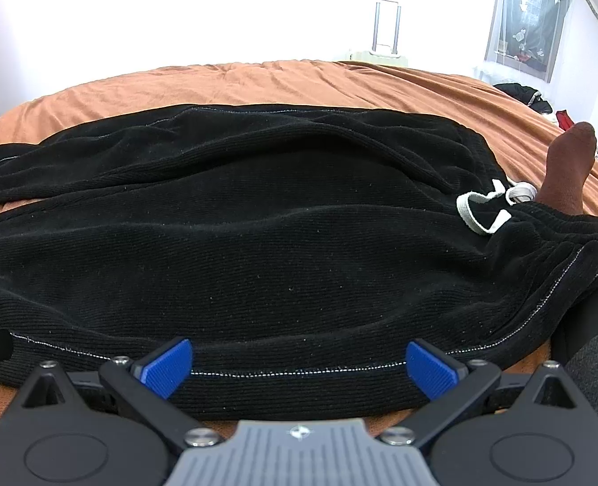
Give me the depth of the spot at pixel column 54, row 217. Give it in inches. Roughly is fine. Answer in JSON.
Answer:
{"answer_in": 11}
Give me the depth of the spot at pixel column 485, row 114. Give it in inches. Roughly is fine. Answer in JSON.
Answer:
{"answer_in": 27}
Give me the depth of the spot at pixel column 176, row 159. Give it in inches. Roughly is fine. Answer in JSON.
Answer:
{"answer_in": 13}
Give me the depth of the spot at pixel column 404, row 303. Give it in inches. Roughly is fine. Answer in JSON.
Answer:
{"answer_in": 10}
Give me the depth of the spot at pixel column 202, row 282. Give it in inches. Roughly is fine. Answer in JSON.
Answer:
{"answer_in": 10}
